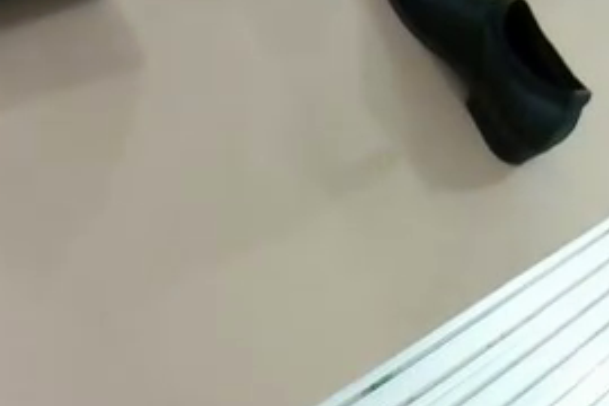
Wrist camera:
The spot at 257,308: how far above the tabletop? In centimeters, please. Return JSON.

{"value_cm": 0.0}

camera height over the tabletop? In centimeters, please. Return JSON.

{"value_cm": 52.6}

